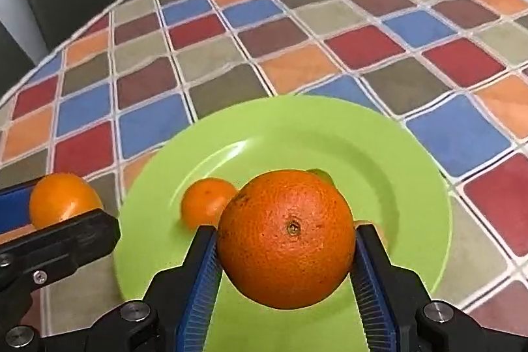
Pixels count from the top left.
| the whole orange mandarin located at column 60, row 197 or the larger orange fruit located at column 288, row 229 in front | The larger orange fruit |
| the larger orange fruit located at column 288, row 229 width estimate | 3.9 centimeters |
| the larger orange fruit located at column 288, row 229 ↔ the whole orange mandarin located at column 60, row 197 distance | 9.9 centimeters |
